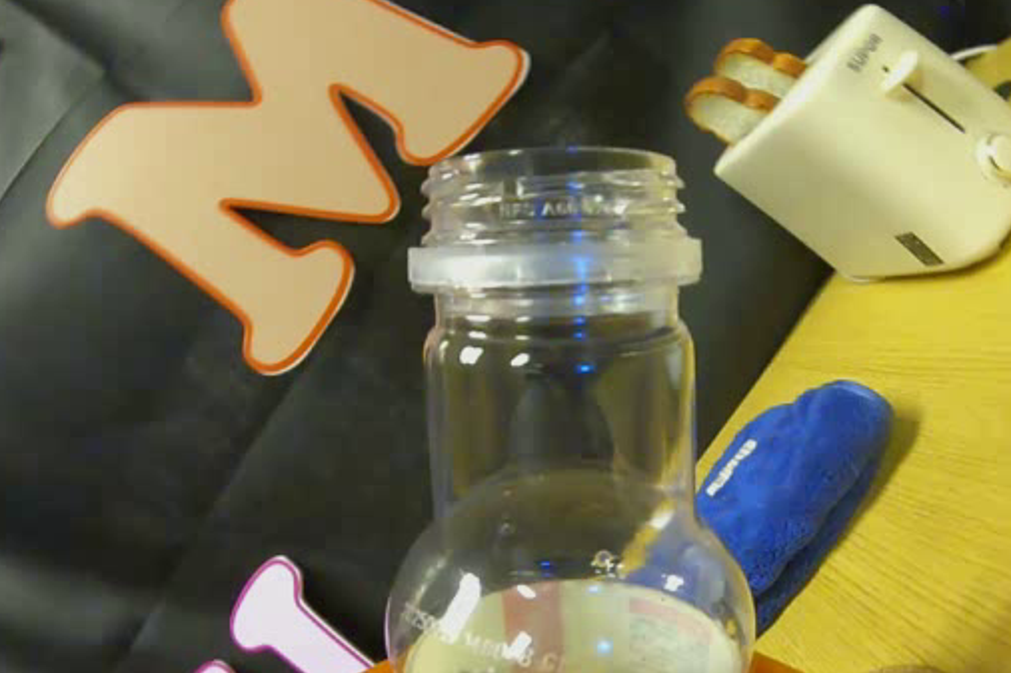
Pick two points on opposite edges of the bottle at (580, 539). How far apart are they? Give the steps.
True span: about 4.2 cm
Edges: (420, 539), (714, 539)
Span in pixels = 714 - 420 = 294 px
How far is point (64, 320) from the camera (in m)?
0.426
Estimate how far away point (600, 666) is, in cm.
7.8
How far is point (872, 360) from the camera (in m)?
0.378
